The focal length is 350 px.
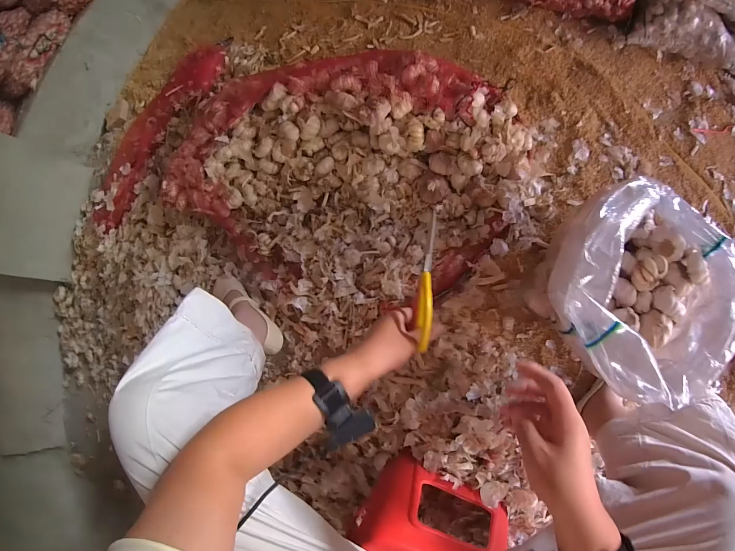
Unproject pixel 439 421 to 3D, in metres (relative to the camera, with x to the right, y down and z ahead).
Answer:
(0.134, 0.280, 0.621)

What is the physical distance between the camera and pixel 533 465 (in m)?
0.227

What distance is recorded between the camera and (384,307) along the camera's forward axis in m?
0.697

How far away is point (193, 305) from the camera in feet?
1.710

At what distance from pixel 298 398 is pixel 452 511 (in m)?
0.485

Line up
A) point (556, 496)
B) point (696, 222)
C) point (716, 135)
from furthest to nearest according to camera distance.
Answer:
point (716, 135)
point (696, 222)
point (556, 496)

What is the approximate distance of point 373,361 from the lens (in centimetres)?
39.4

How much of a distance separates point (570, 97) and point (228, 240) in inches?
36.40

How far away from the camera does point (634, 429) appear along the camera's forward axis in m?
0.352

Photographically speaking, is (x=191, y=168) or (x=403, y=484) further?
(x=191, y=168)

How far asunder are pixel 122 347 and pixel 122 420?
2.626 ft

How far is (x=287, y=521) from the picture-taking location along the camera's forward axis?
1.111 feet

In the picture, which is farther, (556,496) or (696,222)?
(696,222)

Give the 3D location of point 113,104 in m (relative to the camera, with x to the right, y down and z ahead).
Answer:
(-1.110, -0.732, 1.067)

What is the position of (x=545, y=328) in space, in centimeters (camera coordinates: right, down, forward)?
(35.3, 10.4, 62.9)

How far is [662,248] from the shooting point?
380 mm

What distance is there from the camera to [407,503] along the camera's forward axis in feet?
1.545

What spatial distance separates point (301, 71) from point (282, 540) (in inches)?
33.63

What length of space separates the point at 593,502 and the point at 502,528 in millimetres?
383

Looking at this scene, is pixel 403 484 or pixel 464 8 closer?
pixel 403 484

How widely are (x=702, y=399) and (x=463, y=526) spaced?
1.879 feet

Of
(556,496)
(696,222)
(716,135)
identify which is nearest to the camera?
(556,496)

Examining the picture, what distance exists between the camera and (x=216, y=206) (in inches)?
30.59
